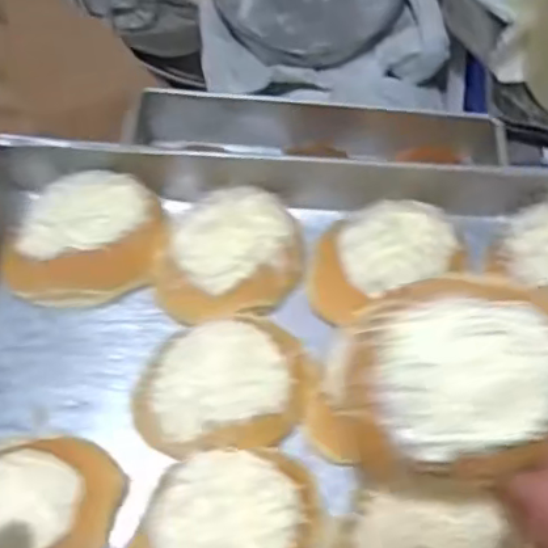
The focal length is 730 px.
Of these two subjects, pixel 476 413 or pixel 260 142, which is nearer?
pixel 476 413

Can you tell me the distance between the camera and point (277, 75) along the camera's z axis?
1.20m

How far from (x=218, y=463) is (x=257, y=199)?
0.20 metres

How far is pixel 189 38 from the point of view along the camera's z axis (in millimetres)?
1206

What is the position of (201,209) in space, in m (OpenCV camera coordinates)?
(-0.055, -0.050, 0.554)

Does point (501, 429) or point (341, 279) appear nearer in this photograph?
point (501, 429)

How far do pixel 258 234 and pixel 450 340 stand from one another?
0.746 feet

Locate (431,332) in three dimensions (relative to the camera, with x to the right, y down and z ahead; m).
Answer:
(0.074, 0.027, 0.345)

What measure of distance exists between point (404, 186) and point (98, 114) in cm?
56.3

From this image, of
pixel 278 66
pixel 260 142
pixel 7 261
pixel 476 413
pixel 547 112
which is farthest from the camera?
pixel 278 66

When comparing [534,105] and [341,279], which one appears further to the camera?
[534,105]

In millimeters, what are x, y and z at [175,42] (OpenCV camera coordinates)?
(-161, -377, 1168)

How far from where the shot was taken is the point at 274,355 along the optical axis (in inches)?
19.75

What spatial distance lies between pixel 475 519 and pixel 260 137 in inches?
15.10

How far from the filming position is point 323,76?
1.21m

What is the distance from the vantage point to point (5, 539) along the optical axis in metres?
0.43

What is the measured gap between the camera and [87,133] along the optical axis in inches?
40.89

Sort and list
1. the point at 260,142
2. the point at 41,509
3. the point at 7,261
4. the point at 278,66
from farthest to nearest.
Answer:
the point at 278,66 > the point at 260,142 > the point at 7,261 > the point at 41,509

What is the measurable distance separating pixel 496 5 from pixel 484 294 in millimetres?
780

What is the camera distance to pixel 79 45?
1.03m

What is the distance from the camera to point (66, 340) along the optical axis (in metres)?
0.54

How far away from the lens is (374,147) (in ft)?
2.26

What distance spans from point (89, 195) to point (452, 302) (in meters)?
0.30
